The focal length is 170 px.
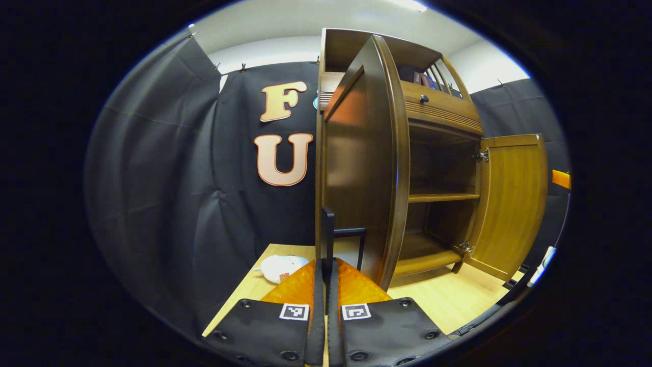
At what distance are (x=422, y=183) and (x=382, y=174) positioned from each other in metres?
0.692

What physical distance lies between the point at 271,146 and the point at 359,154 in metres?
0.722

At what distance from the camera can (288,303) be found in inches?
2.71

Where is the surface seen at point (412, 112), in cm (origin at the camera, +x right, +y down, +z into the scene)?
(22.1, -20.9, 32.8)

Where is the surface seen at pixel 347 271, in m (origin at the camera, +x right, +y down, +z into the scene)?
(0.018, 0.079, 0.115)

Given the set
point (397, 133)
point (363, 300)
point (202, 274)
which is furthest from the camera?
point (202, 274)

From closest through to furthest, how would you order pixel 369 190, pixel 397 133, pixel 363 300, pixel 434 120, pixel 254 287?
1. pixel 363 300
2. pixel 397 133
3. pixel 369 190
4. pixel 434 120
5. pixel 254 287

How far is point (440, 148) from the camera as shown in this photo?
59.6cm

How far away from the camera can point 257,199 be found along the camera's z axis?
860mm

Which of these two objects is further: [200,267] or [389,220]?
[200,267]

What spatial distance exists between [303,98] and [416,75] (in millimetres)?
623

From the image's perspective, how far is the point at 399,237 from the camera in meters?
0.114

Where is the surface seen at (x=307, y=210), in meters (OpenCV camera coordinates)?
(-0.094, 0.150, 0.865)

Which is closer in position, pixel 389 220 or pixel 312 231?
pixel 389 220

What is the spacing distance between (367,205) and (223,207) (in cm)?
87.7

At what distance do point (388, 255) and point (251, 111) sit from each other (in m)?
1.002

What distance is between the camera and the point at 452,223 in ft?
1.708

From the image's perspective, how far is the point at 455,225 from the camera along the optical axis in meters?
0.493

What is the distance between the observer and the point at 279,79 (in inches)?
31.17

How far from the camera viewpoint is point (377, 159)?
13.7cm

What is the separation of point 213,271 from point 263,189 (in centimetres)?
62.7

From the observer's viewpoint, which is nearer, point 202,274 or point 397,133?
point 397,133

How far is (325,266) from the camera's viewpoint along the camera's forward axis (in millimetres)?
125
